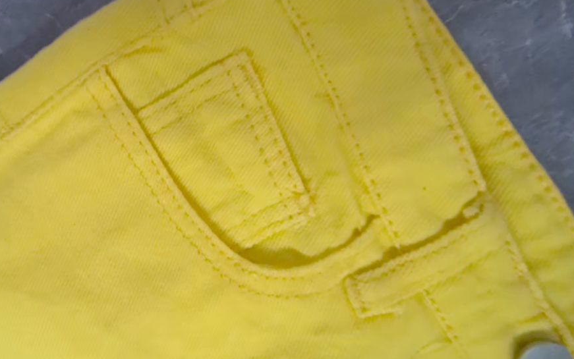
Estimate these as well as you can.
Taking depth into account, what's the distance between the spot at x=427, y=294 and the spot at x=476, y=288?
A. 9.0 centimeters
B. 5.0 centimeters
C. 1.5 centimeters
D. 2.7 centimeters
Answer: C. 1.5 centimeters
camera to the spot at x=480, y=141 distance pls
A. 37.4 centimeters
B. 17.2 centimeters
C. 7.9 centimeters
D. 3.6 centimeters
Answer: B. 17.2 centimeters
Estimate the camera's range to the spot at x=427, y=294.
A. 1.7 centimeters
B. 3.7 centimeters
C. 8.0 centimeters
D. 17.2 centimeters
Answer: D. 17.2 centimeters
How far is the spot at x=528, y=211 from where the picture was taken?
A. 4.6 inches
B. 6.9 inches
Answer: B. 6.9 inches
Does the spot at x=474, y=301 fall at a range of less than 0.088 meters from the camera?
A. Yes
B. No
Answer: B. No
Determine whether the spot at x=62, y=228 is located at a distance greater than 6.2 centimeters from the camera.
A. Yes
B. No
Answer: A. Yes
